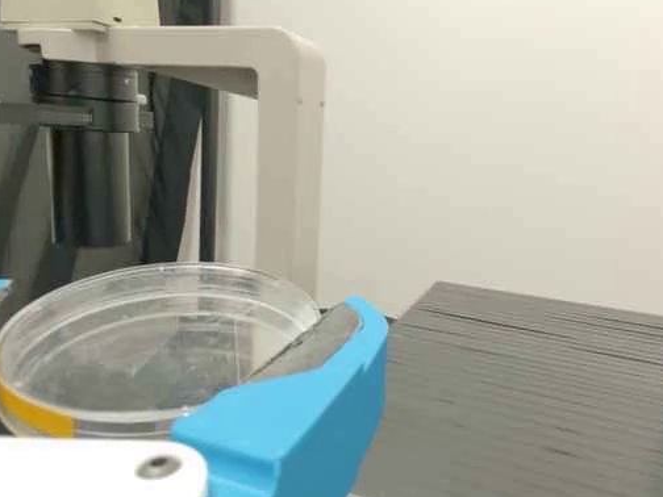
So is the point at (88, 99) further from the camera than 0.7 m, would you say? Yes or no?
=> no
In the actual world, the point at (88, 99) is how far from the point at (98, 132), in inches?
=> It's about 0.8 in.
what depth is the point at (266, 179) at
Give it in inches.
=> Somewhere near 12.4 in.
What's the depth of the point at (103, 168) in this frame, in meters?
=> Approximately 0.365 m.
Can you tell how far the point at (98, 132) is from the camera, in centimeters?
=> Its depth is about 35.7 cm.
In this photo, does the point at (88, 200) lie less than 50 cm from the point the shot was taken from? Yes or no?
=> yes
